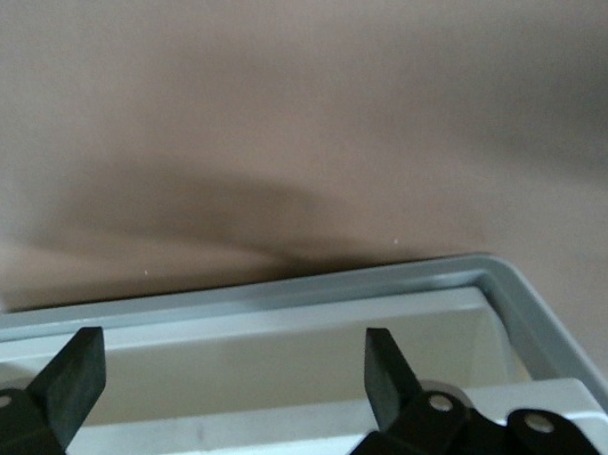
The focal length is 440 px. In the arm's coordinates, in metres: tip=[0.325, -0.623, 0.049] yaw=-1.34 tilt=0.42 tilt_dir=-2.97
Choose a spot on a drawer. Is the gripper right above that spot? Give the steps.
Drawer: pixel (236, 335)
Where the gripper would land: (234, 353)
Gap right in the picture ≈ -0.002 m
Gap up in the picture ≈ -0.023 m (measured in the arm's xy plane; from this camera angle, the point appears above the landing spot)
Picture right, in the arm's axes = (cos(yaw), sin(yaw)) = (cos(-1.34), sin(-1.34)) = (0.229, -0.973)
Picture up, in the arm's axes = (-sin(yaw), cos(yaw)) = (0.973, 0.229)
Move = gap right × picture right + gap up × picture up = -0.002 × (0.229, -0.973) + (-0.023) × (0.973, 0.229) = (-0.023, -0.003) m
Target = tip + move = (0.325, -0.623) + (-0.023, -0.003) = (0.302, -0.626) m
Distance to move = √((-0.023)² + (-0.003)²) = 0.023 m
Lined up (within 0.02 m)? 0.023 ≥ 0.02, so no
